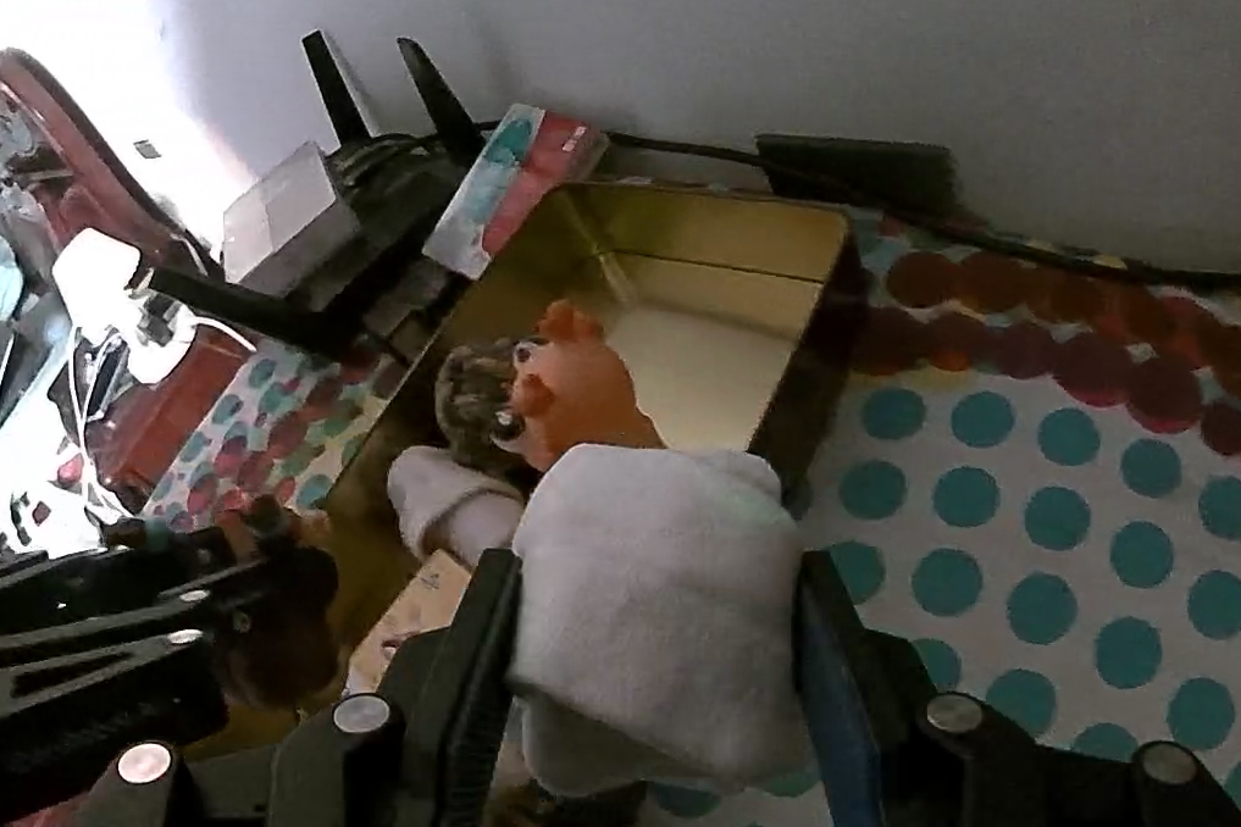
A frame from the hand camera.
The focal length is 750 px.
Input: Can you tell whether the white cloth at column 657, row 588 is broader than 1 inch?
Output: yes
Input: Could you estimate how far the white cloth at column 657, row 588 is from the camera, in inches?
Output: Somewhere near 4.1 inches.
